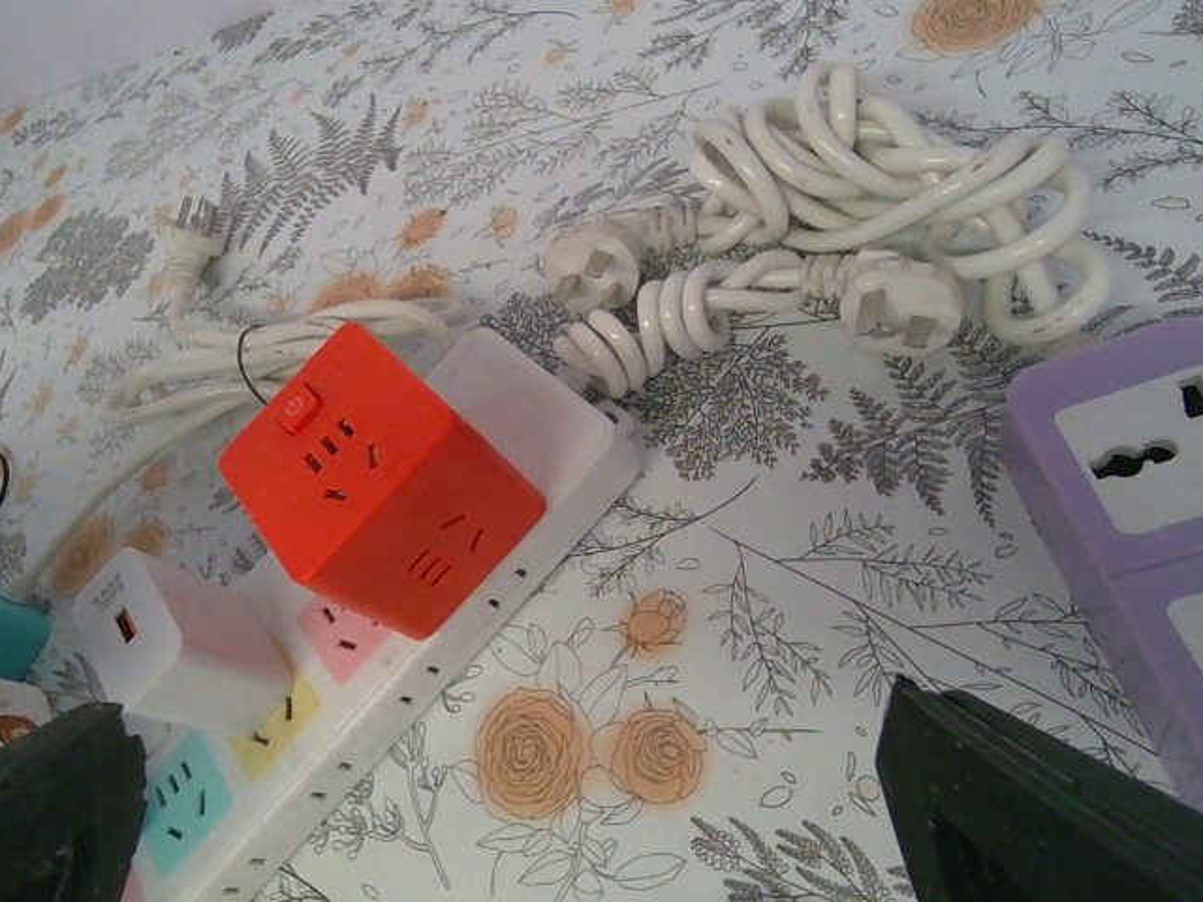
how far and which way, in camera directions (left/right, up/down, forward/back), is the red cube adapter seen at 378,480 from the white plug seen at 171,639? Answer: Right: 6.2cm, up: 4.5cm, back: 2.2cm.
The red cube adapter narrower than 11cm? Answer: Yes.
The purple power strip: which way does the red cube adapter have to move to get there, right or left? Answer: Right.
